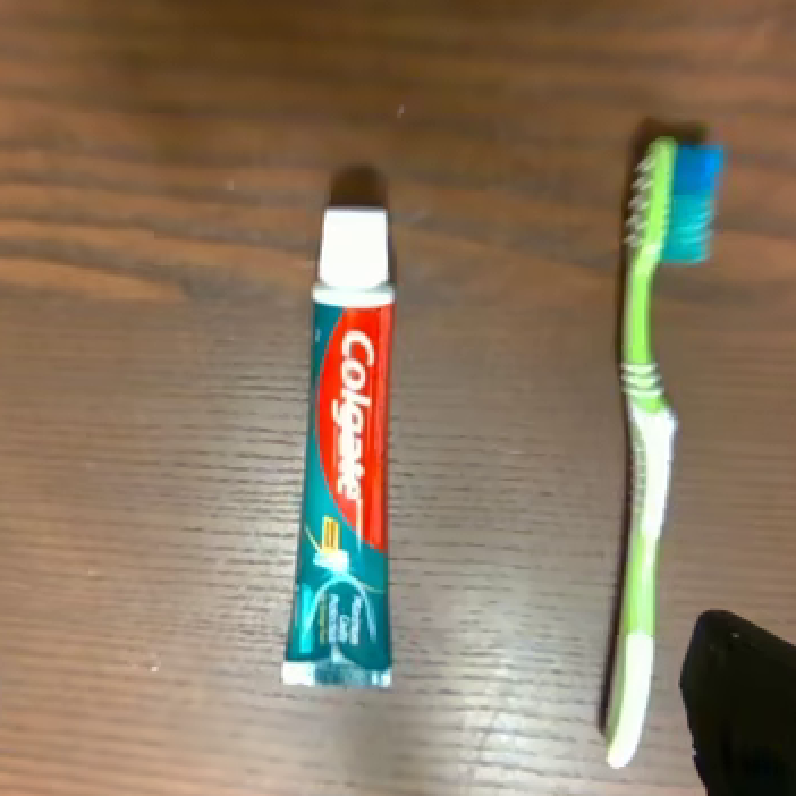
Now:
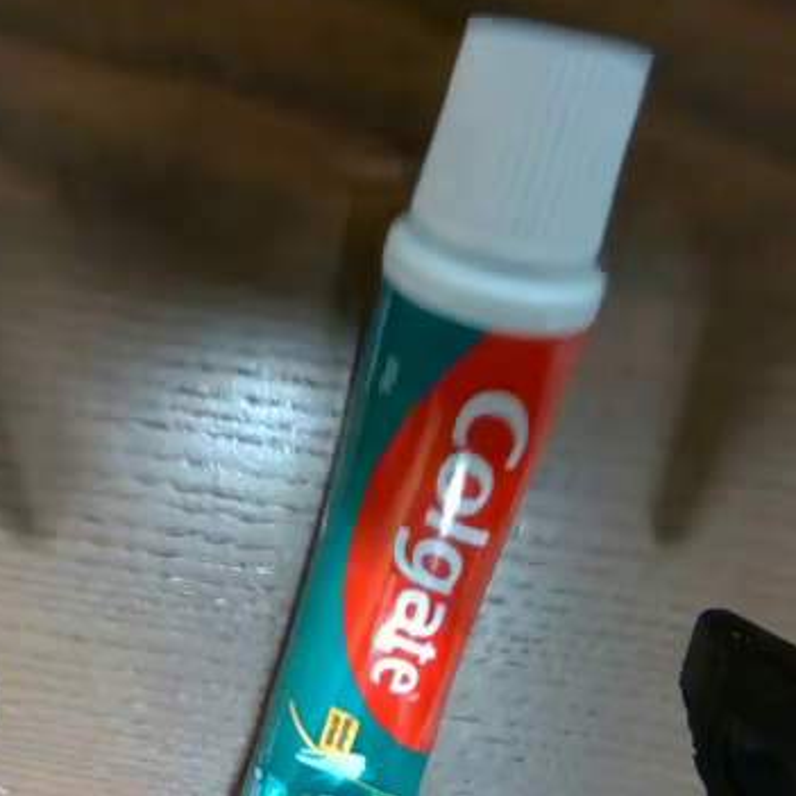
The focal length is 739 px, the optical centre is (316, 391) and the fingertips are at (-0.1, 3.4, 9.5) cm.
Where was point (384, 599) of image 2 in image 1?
[334, 442]
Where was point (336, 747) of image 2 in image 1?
[331, 546]
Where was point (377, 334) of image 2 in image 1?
[312, 322]
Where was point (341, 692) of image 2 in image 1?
[326, 504]
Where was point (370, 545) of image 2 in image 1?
[324, 414]
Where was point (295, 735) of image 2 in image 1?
[311, 545]
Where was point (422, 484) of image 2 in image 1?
[336, 377]
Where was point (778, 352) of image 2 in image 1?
[489, 321]
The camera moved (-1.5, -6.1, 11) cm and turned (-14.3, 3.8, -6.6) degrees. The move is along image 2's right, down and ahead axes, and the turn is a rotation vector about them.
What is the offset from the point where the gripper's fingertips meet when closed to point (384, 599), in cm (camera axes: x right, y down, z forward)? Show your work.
In image 1: (334, 442)
Lens distortion: small
Without the rotation = (334, 442) rotated by (14.3, -3.8, 6.6) degrees = (289, 255)
Parallax in y = 255 - 599 = -344 px
Pixels from centre = 255 - 391 = -136 px
Depth = (focal length * move down - pixels from centre * move ahead) / parallax = (739 * (-6.1) - (-136) * 11) / (-344) = (-4507.9 - (-1496)) / (-344) = -3011.9 / (-344) = 8.8 cm
Right of the camera = (x - centre x) * depth / focal length = (384 - 316) * 8.8 / 739 = 0.8 cm
Down from the camera = (y - centre y) * depth / focal length = (599 - 391) * 8.8 / 739 = 2.5 cm
Offset = (right, down, depth) - fingertips = (0.8, 2.5, 8.8) - (-0.1, 3.4, 9.5) = (0.9, -0.9, -0.7) cm
Between the fingers? maybe
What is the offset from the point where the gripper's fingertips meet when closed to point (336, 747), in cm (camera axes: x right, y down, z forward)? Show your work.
In image 1: (331, 546)
Lens distortion: small
Without the rotation = (331, 546) rotated by (14.3, -3.8, 6.6) degrees = (275, 358)
Parallax in y = 358 - 747 = -389 px
Pixels from centre = 358 - 391 = -33 px
Depth = (focal length * move down - pixels from centre * move ahead) / parallax = (739 * (-6.1) - (-33) * 11) / (-389) = (-4507.9 - (-363)) / (-389) = -4144.9 / (-389) = 10.7 cm
Right of the camera = (x - centre x) * depth / focal length = (336 - 316) * 10.7 / 739 = 0.3 cm
Down from the camera = (y - centre y) * depth / focal length = (747 - 391) * 10.7 / 739 = 5.2 cm
Offset = (right, down, depth) - fingertips = (0.3, 5.2, 10.7) - (-0.1, 3.4, 9.5) = (0.4, 1.8, 1.2) cm
Between the fingers? no
